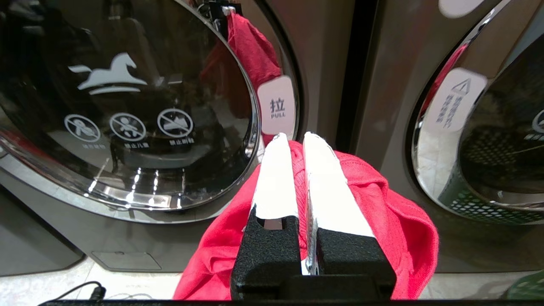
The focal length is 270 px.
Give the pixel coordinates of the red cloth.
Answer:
(395, 238)

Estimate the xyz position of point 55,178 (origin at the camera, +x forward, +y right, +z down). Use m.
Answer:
(0.506, -0.401, 0.049)

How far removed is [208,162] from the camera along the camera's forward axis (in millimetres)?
516

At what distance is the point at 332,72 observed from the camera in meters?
0.402

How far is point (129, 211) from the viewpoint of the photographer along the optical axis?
57.3 cm

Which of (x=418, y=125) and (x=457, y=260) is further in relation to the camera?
(x=457, y=260)

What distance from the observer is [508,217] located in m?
0.544

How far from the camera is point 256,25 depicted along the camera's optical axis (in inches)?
13.25

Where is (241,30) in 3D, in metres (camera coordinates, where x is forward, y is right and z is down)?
(0.341, -0.040, -0.150)

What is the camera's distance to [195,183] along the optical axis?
1.813ft

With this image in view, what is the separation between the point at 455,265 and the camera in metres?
0.743

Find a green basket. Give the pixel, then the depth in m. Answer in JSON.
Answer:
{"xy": [471, 199], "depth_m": 0.521}

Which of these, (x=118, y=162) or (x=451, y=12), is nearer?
(x=451, y=12)

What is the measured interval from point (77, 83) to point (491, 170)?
680mm

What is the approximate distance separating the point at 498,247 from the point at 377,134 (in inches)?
20.08

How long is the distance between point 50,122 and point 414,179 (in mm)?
617

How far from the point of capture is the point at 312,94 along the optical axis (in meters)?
0.412

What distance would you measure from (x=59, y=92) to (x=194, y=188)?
0.271 m

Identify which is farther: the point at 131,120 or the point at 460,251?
the point at 460,251
